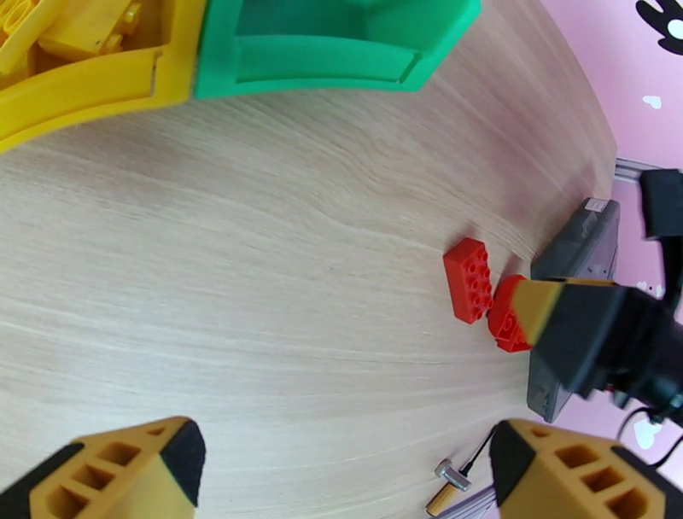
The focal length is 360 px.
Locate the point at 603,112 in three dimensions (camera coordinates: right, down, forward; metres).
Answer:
(0.428, -0.254, 0.425)

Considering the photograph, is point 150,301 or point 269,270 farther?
point 269,270

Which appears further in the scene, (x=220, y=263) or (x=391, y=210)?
(x=391, y=210)

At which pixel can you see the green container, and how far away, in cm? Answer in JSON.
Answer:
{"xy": [334, 52], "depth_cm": 13.3}

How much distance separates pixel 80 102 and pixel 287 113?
109mm

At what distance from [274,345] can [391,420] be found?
0.148 meters

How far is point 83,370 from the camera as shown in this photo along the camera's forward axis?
0.475 feet

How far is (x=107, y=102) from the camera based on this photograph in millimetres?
97

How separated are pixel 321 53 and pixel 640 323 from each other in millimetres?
199

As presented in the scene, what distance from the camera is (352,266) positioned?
0.224 metres

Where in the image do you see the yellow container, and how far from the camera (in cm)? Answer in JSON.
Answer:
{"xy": [85, 68], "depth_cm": 8.1}

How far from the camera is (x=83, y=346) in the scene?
143 mm

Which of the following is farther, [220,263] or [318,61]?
[220,263]

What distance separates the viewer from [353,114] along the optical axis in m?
0.195

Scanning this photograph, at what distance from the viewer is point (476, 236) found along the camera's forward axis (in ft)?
0.941

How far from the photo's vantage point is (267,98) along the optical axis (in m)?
0.166

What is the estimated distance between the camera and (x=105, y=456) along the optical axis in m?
0.061

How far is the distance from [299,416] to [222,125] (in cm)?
19.1

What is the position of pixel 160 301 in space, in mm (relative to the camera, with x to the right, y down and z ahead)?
(-93, 18, 164)
